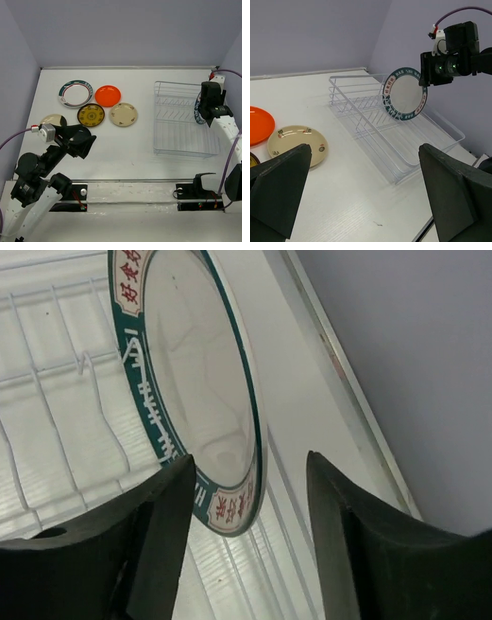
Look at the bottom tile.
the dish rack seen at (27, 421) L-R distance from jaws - Left: 0.18m
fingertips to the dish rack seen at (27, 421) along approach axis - 0.10m
